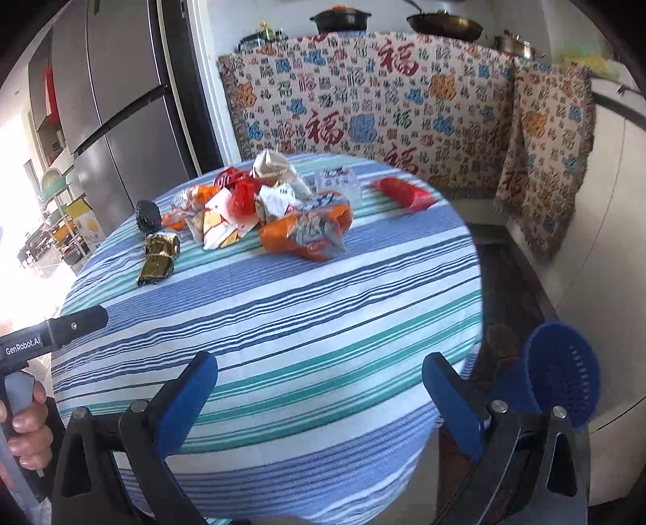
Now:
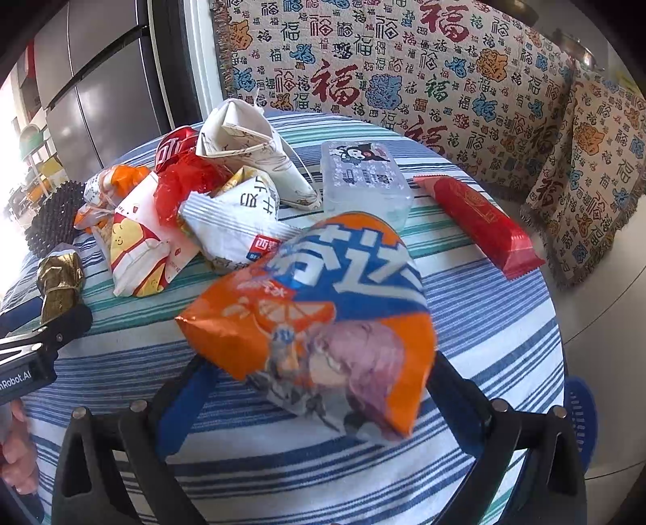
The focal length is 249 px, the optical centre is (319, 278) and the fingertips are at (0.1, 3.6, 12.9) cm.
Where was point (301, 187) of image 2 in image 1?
[306, 191]
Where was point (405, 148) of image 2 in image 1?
[370, 167]
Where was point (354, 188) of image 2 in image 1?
[331, 187]
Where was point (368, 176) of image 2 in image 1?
[338, 181]
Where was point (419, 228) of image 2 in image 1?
[370, 205]
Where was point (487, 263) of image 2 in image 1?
[413, 214]
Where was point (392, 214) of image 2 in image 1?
[352, 198]
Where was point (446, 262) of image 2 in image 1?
[385, 216]
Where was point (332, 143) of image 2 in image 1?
[320, 170]
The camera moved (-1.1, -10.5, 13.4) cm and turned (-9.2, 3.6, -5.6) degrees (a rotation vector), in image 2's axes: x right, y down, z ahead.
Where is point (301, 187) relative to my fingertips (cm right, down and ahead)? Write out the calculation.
Same point in image 1: (306, 191)
Lens distortion: too large to triangulate
Depth ≈ 14.8 cm
Right of the camera ≈ -1.1 cm
Down from the camera ≈ -5.6 cm
From the fingertips = (right, down, depth) - fingertips = (-1.1, -5.6, 14.8) - (0.1, 3.6, 12.9) = (-1.2, -9.2, 1.9) cm
Between the fingers? no
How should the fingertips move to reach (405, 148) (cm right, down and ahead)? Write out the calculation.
Same point in image 1: (370, 167)
Lens distortion: too large to triangulate
Depth ≈ 25.9 cm
Right of the camera ≈ 10.5 cm
Down from the camera ≈ -15.8 cm
From the fingertips = (right, down, depth) - fingertips = (10.5, -15.8, 25.9) - (0.1, 3.6, 12.9) = (10.4, -19.4, 13.0) cm
Between the fingers? no
